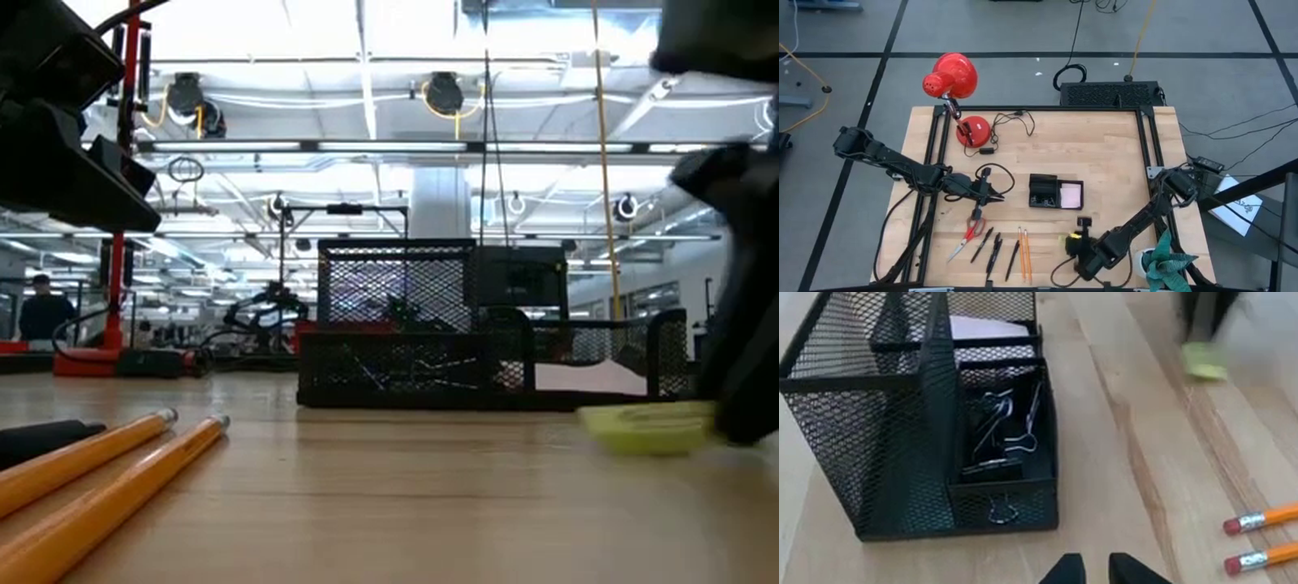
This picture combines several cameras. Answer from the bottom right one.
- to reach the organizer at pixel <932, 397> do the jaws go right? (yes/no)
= no
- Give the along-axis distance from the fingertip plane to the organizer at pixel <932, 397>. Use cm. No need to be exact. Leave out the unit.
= 10
